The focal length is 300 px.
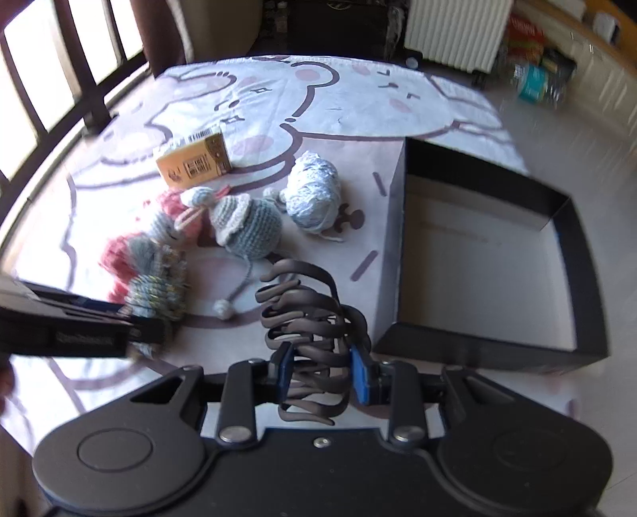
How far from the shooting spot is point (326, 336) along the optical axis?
0.444 feet

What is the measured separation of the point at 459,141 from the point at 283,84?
0.292 meters

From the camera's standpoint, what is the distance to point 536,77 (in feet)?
2.449

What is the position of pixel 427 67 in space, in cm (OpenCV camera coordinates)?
(39.0, -79.2, 86.5)

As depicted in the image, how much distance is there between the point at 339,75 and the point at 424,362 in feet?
1.546

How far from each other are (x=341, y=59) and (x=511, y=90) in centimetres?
96.6

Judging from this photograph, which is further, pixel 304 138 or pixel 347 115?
pixel 347 115

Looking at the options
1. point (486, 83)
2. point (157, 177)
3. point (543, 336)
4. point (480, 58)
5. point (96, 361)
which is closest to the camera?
point (96, 361)

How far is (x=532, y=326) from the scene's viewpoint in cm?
22.6

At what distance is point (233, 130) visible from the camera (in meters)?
0.339

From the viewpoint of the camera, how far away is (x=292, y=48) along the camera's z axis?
2.648ft

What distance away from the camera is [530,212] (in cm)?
26.3

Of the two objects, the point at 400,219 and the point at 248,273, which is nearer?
the point at 400,219

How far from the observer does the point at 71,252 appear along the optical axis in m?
0.250

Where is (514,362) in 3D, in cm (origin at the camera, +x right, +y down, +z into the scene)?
(14.2, 6.5, 18.2)

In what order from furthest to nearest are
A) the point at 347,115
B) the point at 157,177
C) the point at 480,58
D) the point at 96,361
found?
the point at 480,58 > the point at 347,115 > the point at 157,177 > the point at 96,361

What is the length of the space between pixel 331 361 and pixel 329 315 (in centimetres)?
2.3

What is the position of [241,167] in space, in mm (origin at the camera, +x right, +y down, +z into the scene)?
(-92, -121, 303)

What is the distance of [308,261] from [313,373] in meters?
0.131

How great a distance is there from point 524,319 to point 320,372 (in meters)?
0.212

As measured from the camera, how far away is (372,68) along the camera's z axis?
0.442 meters

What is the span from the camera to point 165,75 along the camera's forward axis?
1.529 ft

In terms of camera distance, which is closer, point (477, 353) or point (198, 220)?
point (477, 353)
